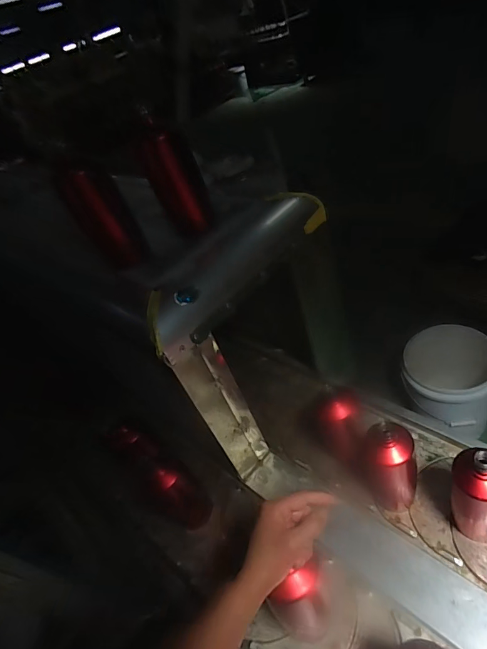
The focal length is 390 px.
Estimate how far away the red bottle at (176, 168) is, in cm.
65.5
